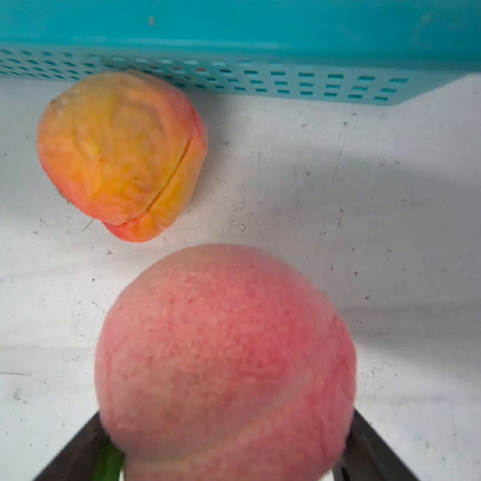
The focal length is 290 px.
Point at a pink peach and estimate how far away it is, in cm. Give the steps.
Location: (224, 375)
Edges: (95, 378), (355, 378)
Size in pixels = 355 - 95 = 260 px
Real size ~ 6.7 cm
Depth = focal length * real size / size in pixels = 290 * 6.7 / 260 = 7.5 cm
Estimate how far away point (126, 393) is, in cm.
7.1
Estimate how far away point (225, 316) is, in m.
0.073
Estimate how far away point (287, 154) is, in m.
0.158
